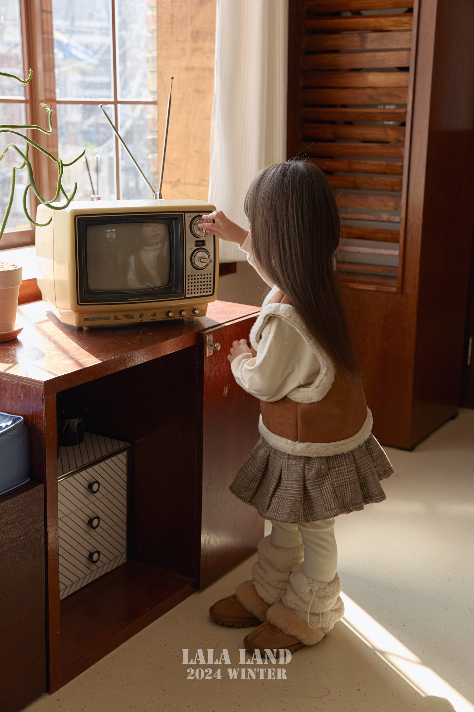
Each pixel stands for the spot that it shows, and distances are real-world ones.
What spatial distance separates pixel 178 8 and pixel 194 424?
4.47 feet

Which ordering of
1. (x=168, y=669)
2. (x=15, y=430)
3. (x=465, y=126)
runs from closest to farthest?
(x=15, y=430)
(x=168, y=669)
(x=465, y=126)

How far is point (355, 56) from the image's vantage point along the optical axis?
2.39m

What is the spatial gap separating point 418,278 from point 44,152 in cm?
145

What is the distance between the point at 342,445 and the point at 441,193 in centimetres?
131

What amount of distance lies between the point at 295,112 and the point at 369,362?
0.89 meters

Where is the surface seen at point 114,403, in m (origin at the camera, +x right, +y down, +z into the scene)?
(-0.30, 0.12, 1.85)

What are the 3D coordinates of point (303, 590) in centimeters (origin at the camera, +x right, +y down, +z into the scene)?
(14, 49, 155)

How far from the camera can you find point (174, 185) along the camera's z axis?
2391 millimetres

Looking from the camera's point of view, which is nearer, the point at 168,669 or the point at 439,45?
the point at 168,669

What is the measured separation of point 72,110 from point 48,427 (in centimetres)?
126

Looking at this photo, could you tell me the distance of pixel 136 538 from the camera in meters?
1.89

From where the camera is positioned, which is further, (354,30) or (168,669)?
(354,30)

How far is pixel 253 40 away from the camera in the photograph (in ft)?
7.14

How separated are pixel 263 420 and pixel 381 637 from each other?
0.55 meters

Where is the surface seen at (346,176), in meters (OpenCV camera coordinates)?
(0.37, -0.60, 2.51)

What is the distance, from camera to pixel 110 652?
5.14 ft

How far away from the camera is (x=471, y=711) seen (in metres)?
1.41

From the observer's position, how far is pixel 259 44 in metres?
2.17

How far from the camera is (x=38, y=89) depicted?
6.84 ft

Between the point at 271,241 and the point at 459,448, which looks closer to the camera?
the point at 271,241

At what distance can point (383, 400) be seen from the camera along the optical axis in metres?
2.61

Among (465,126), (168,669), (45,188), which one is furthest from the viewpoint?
(465,126)
